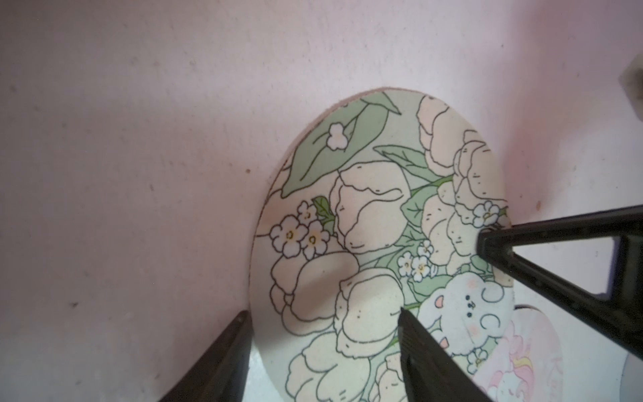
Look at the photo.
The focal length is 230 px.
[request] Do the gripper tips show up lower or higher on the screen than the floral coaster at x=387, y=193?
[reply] Lower
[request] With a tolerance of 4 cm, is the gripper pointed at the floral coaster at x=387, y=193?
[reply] No
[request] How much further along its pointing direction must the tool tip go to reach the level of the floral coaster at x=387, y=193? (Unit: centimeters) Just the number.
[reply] 4.3
